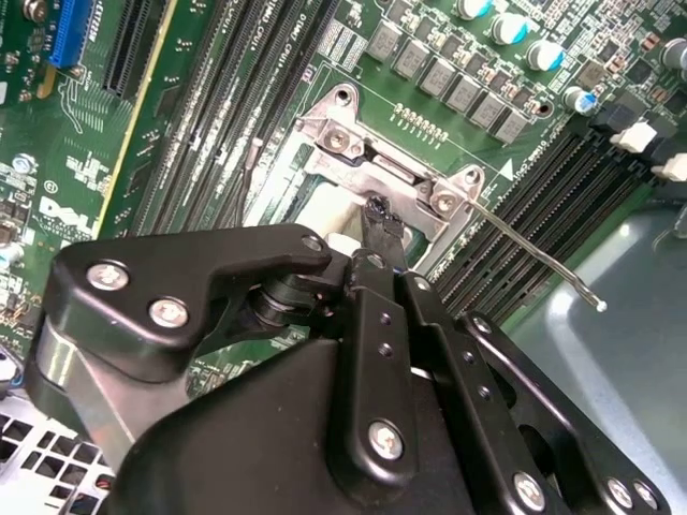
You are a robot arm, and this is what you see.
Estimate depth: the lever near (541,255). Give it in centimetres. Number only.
16.9

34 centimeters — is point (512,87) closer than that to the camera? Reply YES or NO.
YES

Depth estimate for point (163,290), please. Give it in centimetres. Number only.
7.2

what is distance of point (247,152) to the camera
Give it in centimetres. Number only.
15.5

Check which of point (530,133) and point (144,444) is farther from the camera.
point (530,133)

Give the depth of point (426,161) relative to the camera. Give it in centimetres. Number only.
15.6

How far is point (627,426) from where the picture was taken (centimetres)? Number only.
13.3

